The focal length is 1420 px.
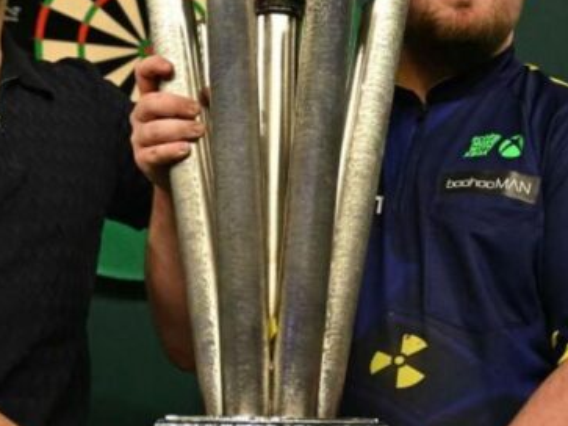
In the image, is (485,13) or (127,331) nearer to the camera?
(485,13)

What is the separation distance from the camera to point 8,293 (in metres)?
1.72

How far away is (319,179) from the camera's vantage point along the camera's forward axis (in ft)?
4.85

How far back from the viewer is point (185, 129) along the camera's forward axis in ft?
4.91

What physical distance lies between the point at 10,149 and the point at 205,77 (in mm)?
334

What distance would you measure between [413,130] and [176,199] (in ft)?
1.27

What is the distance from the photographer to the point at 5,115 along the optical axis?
179 centimetres

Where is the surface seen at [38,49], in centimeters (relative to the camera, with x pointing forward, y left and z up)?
(245, 42, 28)

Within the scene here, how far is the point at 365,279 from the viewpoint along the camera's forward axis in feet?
5.56

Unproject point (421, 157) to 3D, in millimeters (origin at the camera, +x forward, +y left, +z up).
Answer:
(1743, -168, 68)

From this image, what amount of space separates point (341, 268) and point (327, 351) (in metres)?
0.09

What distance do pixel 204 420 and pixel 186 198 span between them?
0.26 m

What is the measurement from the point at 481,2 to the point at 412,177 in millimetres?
230

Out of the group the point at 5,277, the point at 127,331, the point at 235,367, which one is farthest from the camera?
the point at 127,331

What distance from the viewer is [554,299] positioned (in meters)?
1.63

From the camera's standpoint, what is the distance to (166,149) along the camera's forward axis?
1.50 metres

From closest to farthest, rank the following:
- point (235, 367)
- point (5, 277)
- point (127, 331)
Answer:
point (235, 367)
point (5, 277)
point (127, 331)

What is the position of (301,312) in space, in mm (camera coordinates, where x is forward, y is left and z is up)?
(1458, -18, -102)

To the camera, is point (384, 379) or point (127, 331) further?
point (127, 331)

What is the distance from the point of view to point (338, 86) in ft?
4.93

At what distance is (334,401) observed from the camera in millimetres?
1487

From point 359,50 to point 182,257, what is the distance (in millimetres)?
298

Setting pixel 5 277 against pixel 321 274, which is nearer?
pixel 321 274
